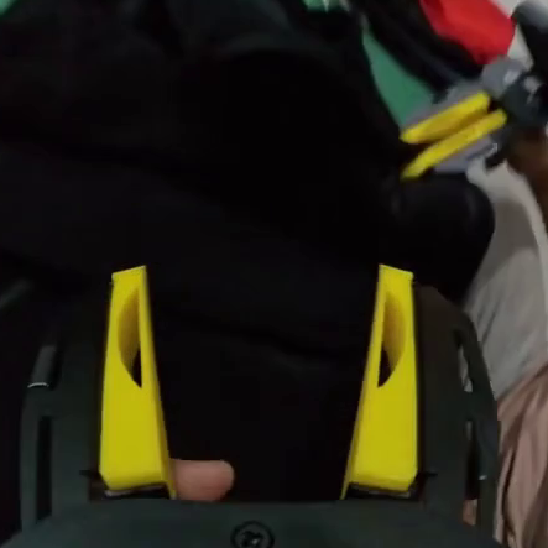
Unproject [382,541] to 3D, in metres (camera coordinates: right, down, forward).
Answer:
(0.018, 0.044, 0.046)

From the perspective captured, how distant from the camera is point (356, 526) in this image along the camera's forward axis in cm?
4.8

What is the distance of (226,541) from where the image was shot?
0.149 ft

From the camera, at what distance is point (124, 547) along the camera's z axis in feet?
0.14

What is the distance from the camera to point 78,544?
0.04m

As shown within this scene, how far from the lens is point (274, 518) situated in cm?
4.9

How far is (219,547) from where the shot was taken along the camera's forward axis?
45 millimetres

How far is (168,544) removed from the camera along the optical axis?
0.145 feet

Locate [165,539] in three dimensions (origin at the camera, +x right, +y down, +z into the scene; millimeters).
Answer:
(-17, 43, 45)

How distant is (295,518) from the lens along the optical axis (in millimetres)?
49

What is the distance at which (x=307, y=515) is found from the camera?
0.05 meters
